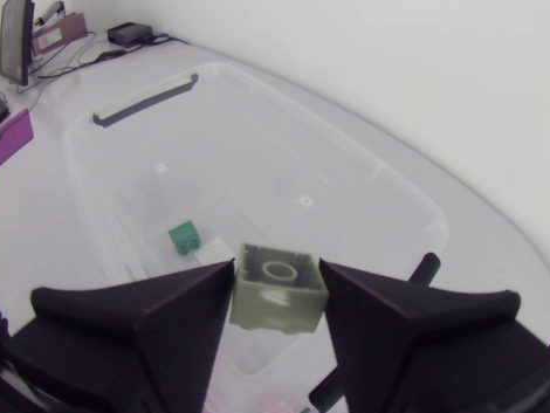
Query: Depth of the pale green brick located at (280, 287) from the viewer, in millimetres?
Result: 98 millimetres
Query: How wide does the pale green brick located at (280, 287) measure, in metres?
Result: 0.036 metres
